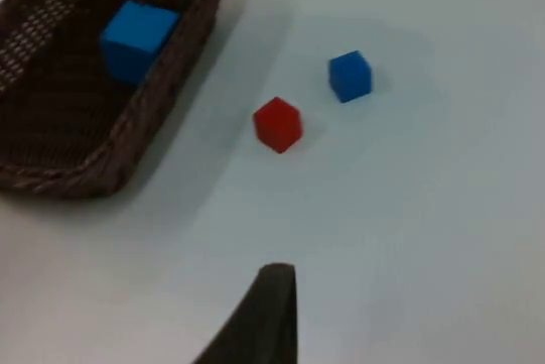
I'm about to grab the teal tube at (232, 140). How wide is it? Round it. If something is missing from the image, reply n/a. n/a
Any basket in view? Yes
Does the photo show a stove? No
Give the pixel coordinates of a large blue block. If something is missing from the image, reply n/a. (137, 36)
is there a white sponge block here No
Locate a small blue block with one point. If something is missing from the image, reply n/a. (349, 74)
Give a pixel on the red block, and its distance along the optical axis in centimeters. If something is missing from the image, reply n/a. (276, 124), 49 cm
